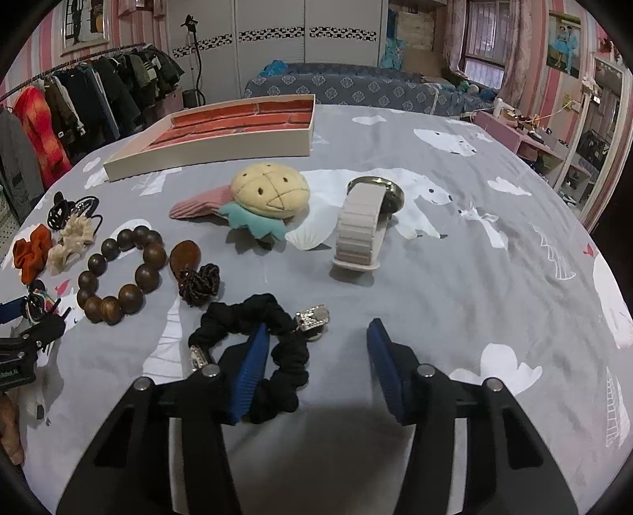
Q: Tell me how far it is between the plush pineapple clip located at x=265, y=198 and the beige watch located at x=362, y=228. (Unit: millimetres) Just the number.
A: 72
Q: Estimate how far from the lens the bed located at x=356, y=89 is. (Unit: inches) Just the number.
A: 50.2
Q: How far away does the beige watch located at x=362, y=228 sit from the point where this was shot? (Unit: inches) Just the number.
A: 5.0
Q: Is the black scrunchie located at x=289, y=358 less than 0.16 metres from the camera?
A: yes
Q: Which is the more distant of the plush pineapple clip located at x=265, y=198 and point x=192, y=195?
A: point x=192, y=195
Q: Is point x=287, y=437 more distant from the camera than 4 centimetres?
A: yes
